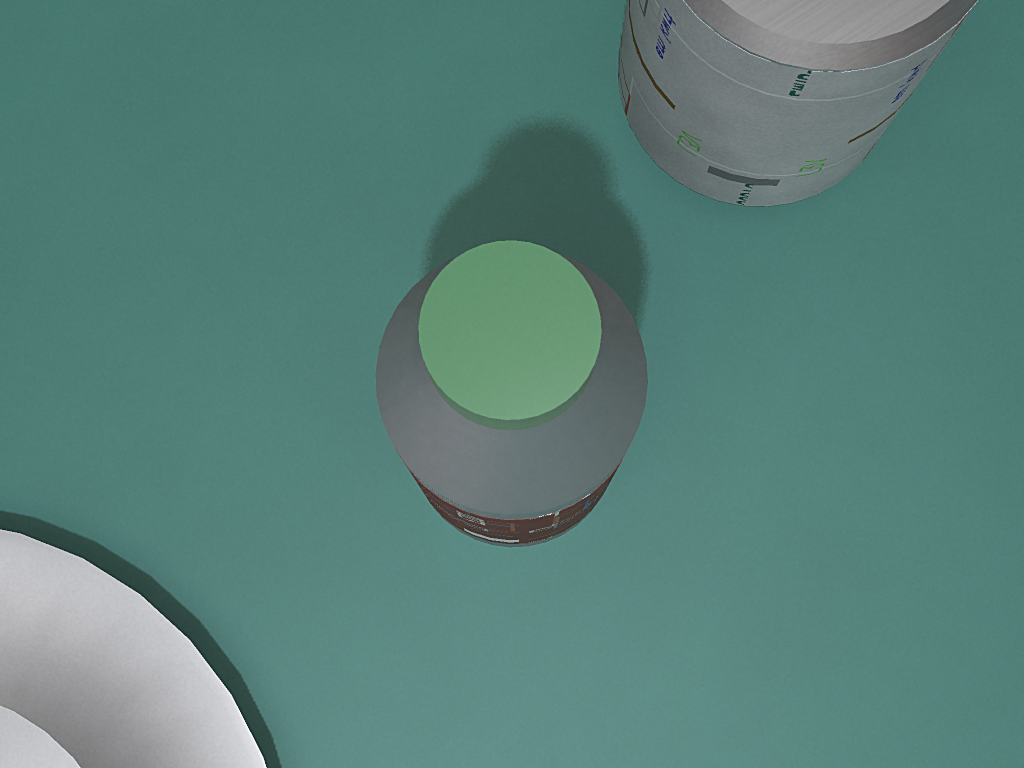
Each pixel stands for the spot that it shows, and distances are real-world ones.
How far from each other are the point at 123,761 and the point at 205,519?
6.3 cm

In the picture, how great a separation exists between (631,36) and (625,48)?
0.016 metres

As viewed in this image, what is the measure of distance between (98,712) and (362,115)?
169 mm

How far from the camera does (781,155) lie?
14.87 inches

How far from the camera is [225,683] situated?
40.7 centimetres

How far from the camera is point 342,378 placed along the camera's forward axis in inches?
16.51

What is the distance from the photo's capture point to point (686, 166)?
0.408m

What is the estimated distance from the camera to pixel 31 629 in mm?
398

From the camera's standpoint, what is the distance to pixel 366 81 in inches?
17.03

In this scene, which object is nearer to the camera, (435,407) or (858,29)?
(435,407)

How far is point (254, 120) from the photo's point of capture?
43.1 centimetres

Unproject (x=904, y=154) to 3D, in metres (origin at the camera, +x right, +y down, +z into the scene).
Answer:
(0.105, -0.061, 0.428)

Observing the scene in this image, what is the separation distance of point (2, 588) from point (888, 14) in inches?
9.87

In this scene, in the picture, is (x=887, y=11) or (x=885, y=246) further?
(x=885, y=246)

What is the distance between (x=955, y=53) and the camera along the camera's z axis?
0.433 m

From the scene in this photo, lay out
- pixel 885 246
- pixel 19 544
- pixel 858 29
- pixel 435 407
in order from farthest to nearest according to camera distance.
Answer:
pixel 885 246 → pixel 19 544 → pixel 858 29 → pixel 435 407

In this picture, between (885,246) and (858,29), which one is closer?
(858,29)

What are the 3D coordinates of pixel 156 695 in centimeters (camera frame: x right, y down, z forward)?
(-8.8, 7.7, 39.5)

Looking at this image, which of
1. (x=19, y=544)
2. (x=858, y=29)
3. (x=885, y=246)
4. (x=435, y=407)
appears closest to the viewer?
(x=435, y=407)

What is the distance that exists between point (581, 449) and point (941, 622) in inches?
6.25

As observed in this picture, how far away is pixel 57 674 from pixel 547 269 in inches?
7.92

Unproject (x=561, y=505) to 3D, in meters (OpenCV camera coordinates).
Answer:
(0.010, 0.024, 0.310)

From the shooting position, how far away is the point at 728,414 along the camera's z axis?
0.417 metres
